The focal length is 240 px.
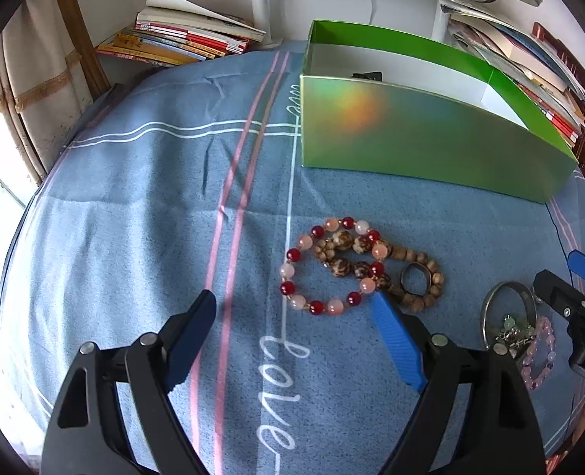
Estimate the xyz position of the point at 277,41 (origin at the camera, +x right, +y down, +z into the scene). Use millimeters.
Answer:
(-30, -387, 345)

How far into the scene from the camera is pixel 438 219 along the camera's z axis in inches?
5.57

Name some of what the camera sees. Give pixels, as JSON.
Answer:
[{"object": "dark ring", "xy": [415, 268]}]

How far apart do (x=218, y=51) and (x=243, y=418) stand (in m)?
0.447

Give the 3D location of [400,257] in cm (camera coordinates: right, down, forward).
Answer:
(6.2, 1.2, 12.4)

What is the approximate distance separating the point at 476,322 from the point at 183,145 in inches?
10.60

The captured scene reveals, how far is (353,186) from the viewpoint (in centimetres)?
15.7

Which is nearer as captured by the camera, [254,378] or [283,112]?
[254,378]

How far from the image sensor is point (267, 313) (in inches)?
4.71

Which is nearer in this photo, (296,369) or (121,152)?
(296,369)

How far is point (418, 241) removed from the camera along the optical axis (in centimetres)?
13.5

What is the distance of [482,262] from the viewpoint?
0.407ft

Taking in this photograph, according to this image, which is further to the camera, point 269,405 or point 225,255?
point 225,255

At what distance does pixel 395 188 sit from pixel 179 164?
17.3 centimetres

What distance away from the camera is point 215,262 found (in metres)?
0.134

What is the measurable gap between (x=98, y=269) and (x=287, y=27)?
0.528 metres

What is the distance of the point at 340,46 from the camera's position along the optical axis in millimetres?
217

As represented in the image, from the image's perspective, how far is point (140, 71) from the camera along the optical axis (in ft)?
0.999
